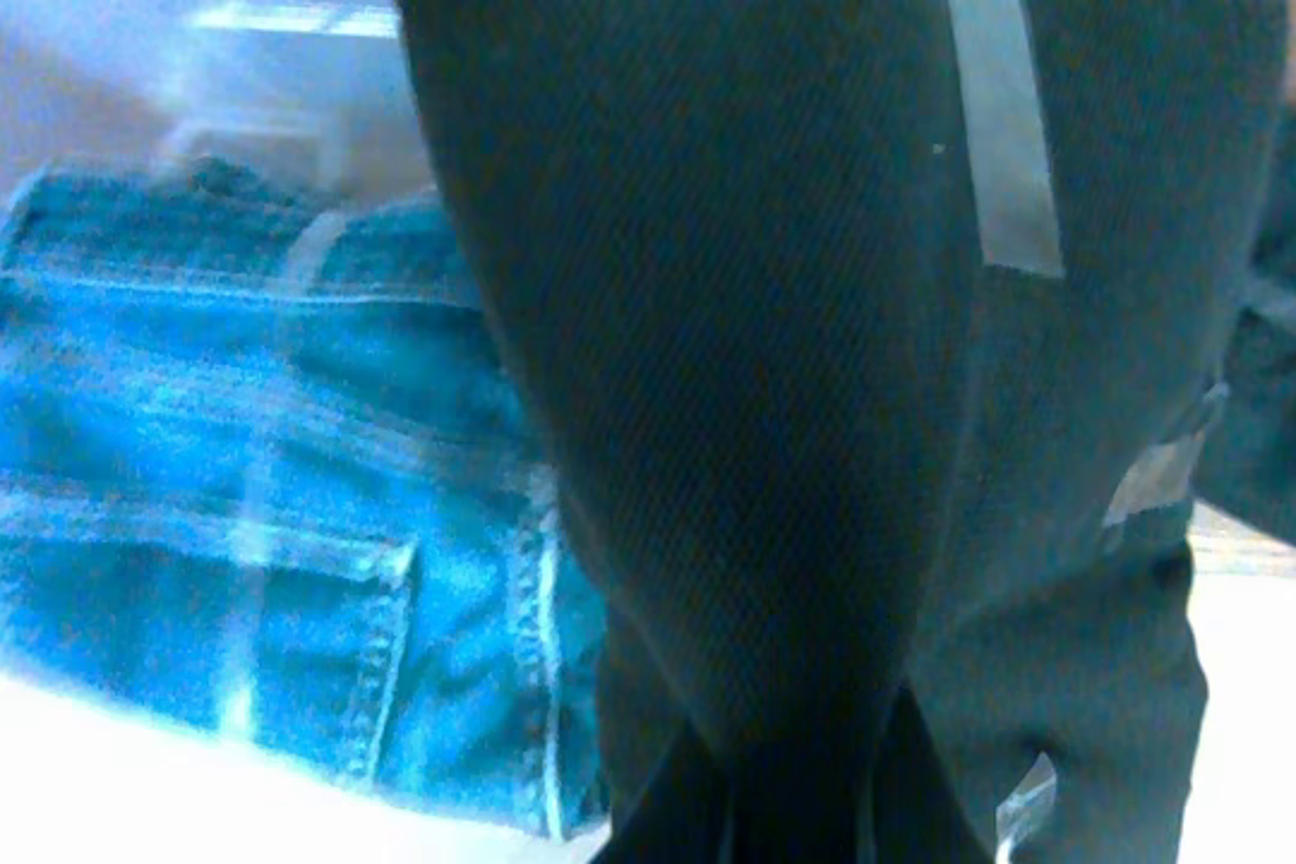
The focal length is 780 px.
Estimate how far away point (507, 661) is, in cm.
23.9
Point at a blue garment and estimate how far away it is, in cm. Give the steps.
Location: (286, 567)
Opposite edges: (300, 193), (300, 759)
Size in the image = 759 - 193 = 566 px
True size ≈ 18.3 cm
Depth = focal length · true size / size in the image = 780 · 18.3 / 566 = 25.2 cm
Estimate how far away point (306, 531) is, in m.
0.24
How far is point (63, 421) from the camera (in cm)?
24.3
